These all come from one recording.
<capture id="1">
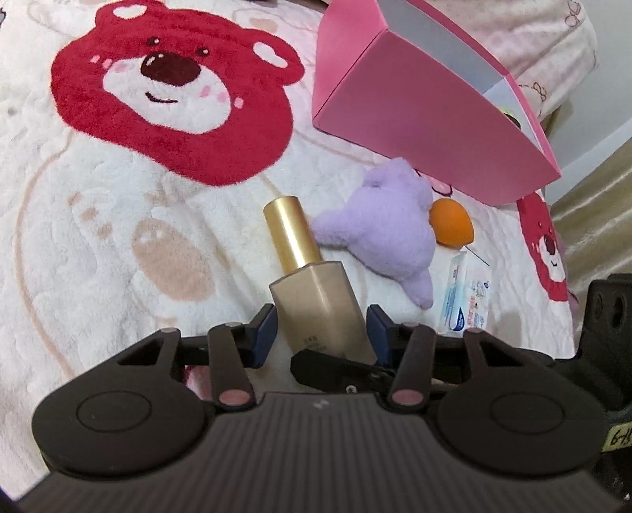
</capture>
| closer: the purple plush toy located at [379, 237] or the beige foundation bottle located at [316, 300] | the beige foundation bottle |
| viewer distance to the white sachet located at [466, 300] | 0.220 meters |
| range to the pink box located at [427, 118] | 0.216 meters |
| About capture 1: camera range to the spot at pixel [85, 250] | 0.119 meters |
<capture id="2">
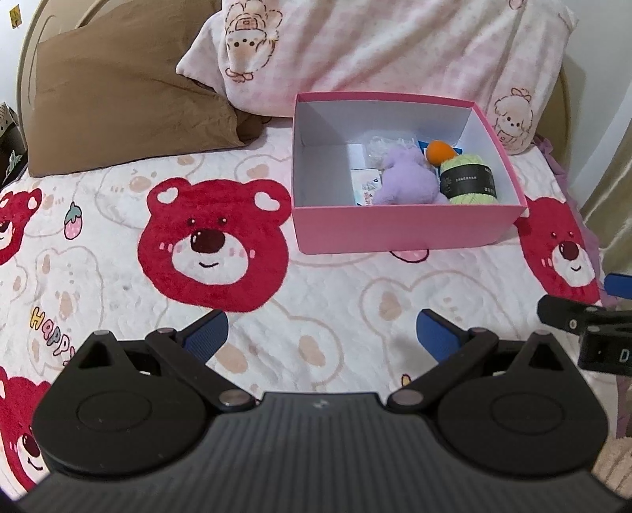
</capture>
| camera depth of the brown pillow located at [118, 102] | 0.402 meters |
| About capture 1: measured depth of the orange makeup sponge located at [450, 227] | 0.238 meters |
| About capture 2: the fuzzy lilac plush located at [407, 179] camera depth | 0.356 meters |
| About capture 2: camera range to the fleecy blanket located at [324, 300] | 0.358 meters |
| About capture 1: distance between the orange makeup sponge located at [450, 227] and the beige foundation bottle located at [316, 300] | 0.150 meters |
